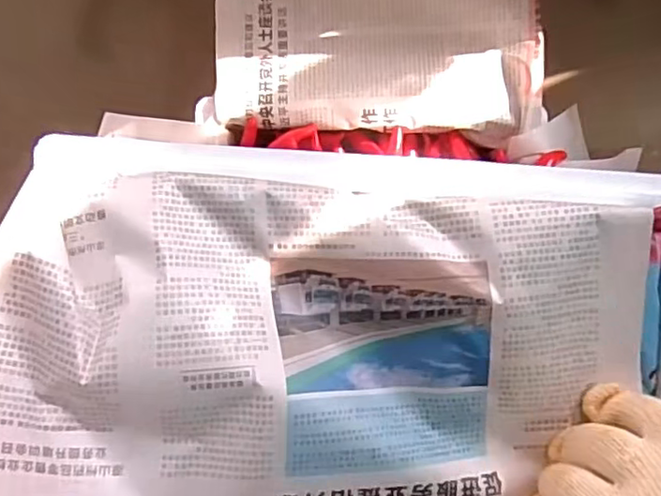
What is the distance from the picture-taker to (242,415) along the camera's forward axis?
32.2 cm

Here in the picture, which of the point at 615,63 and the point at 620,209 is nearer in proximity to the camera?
the point at 620,209

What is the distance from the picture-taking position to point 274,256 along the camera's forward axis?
34.4cm

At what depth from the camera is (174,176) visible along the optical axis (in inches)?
13.41

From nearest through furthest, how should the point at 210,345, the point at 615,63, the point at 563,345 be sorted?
the point at 210,345
the point at 563,345
the point at 615,63

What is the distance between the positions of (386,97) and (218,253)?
9.37 inches

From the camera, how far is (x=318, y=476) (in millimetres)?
334

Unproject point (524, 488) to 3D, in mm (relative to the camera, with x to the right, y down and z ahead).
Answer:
(112, 139, 369)

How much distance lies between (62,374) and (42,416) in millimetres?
25

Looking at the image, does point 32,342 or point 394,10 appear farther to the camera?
point 394,10

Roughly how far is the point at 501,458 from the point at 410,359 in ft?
0.269

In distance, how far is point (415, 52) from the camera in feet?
1.672

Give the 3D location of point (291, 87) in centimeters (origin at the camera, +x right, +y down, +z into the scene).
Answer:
(-3.3, -13.5, 51.1)

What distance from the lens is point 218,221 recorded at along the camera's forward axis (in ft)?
1.130

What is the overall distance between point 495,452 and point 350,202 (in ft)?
0.552

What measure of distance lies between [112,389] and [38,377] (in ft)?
0.142

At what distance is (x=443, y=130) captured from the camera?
0.527 m

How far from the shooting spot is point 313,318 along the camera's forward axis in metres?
0.351

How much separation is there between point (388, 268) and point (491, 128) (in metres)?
0.230

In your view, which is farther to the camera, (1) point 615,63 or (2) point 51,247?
(1) point 615,63

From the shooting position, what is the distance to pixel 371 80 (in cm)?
50.7

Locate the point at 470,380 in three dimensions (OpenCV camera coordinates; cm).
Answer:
(7.8, 7.4, 35.4)

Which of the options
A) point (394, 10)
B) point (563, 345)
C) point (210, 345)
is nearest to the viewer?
point (210, 345)
